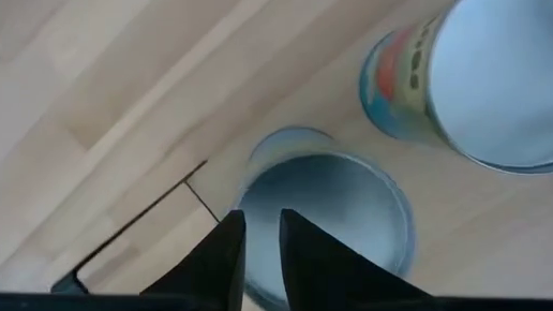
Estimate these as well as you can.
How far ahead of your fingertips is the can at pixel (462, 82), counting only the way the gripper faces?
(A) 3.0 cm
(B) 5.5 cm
A
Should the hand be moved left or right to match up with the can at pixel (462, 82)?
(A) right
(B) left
A
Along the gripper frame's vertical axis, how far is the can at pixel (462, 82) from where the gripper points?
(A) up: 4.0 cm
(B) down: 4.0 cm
A
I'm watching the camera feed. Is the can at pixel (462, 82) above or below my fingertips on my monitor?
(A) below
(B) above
B
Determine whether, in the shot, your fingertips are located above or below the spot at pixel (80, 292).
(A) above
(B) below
A
